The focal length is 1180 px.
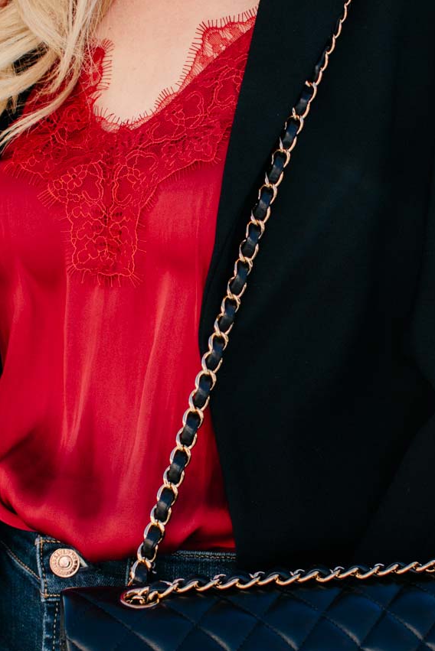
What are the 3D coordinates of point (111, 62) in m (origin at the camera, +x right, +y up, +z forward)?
(-0.13, 0.32, 1.47)

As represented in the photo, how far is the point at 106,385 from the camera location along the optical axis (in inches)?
50.5

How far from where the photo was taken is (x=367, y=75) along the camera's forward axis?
3.87 ft

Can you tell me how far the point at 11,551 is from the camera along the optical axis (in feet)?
4.42

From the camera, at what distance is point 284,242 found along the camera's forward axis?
1147mm

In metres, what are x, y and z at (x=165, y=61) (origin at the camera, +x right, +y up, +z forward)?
(-0.06, 0.30, 1.40)

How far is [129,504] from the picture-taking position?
4.12 ft

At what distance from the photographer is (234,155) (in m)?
1.16

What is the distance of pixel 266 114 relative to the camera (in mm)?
1166

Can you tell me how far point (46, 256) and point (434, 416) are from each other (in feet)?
1.56

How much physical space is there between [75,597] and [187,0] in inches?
28.8

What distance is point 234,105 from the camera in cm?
126

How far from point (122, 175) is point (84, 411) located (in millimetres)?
260

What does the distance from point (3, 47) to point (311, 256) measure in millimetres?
601

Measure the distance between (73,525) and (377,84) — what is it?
55 cm

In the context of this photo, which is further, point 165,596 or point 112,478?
point 112,478

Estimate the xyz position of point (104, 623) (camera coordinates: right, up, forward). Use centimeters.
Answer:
(-10, -27, 104)

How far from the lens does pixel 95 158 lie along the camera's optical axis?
1.34 meters

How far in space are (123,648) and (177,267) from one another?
1.34 feet
